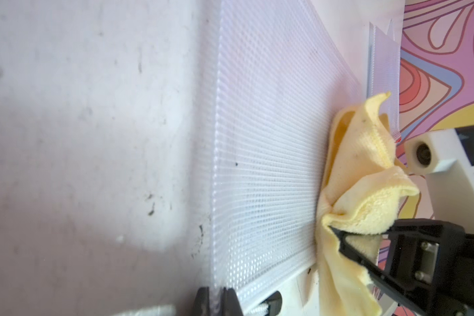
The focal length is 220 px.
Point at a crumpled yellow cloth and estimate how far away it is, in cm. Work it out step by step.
Location: (359, 193)
Endpoints: (318, 200), (393, 223)
Size in the image = √((393 − 318)² + (223 − 200)²) = 78 px
Physical size ≈ 6.0 cm
Distance = focal length × physical size ÷ size in the image = 220 × 6.0 ÷ 78 = 16.9 cm
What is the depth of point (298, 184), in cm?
14.7
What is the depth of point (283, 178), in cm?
13.0
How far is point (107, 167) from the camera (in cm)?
6.3
